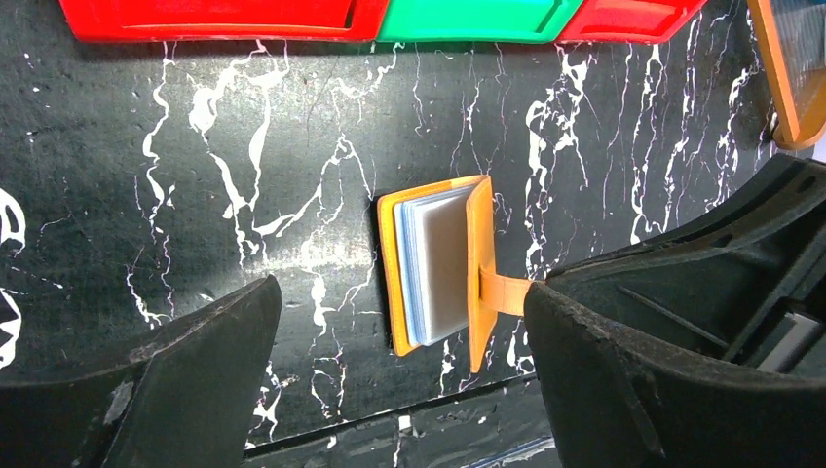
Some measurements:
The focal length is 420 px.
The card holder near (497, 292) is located 12.6 cm from the end effector's fingertips.
